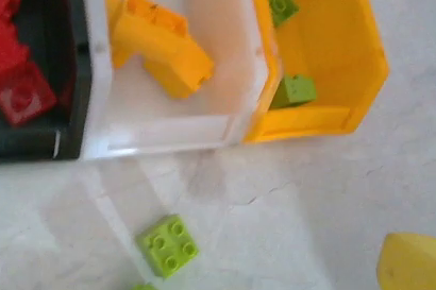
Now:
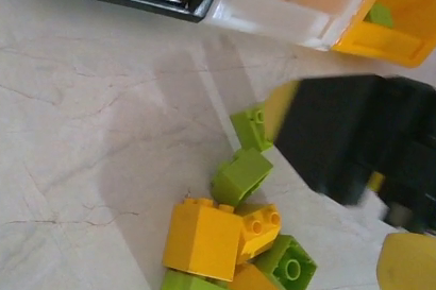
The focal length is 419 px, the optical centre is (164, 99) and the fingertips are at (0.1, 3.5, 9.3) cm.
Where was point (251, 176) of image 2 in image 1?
out of view
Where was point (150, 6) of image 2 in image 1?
[18, 161]
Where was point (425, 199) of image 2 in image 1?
out of view
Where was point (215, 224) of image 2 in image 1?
out of view
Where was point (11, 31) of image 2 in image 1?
out of view
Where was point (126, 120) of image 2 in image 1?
[12, 275]
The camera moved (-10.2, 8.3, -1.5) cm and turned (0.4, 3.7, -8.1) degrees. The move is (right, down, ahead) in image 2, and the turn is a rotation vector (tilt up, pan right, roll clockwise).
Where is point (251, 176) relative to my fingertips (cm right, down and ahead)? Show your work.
In image 1: out of view, so can't triangulate
Estimated depth ≈ 26.3 cm
Right of the camera = (x − centre x) × depth ÷ focal length = (251 − 164) × 26.3 ÷ 419 = 5.5 cm
Down from the camera = (y − centre y) × depth ÷ focal length = (176 − 99) × 26.3 ÷ 419 = 4.8 cm
Offset = (right, down, depth) − fingertips = (5.5, 4.8, 26.3) − (0.1, 3.5, 9.3) = (5.4, 1.3, 17.0) cm
Between the fingers? no
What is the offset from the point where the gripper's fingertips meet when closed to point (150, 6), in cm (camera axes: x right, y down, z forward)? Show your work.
In image 1: (18, 161)
Lens distortion: small
Corrected for the turn = (18, 161) rotated by (-0.4, -3.7, 8.1) degrees = (-21, 142)
Disparity in x = -21 − 150 = -171 px
Pixels from centre = -21 − 164 = -185 px
Depth = (focal length × move right − pixels from centre × move ahead) ÷ disparity = (419 × (-10.2) − (-185) × (-1.5)) ÷ (-171) = (-4273.8 − 277.5) ÷ (-171) = -4551.3 ÷ (-171) = 26.6 cm
Right of the camera = (x − centre x) × depth ÷ focal length = (150 − 164) × 26.6 ÷ 419 = -0.9 cm
Down from the camera = (y − centre y) × depth ÷ focal length = (6 − 99) × 26.6 ÷ 419 = -5.9 cm
Offset = (right, down, depth) − fingertips = (-0.9, -5.9, 26.6) − (0.1, 3.5, 9.3) = (-1.0, -9.4, 17.3) cm
Between the fingers? no
